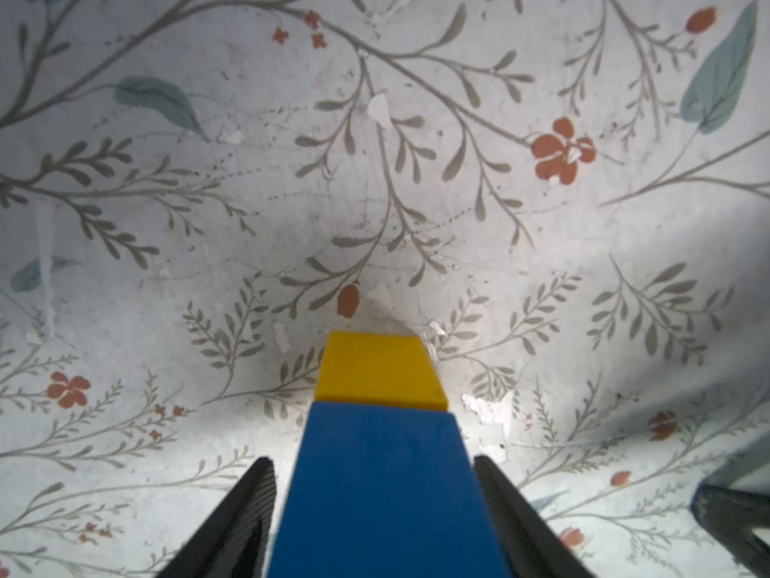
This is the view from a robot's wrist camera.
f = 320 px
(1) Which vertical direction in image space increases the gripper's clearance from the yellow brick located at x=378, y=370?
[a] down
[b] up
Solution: [a]
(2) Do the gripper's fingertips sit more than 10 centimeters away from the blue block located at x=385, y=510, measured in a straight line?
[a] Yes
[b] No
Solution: [b]
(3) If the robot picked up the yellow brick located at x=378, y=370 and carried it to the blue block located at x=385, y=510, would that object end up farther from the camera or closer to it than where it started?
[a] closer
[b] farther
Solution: [a]
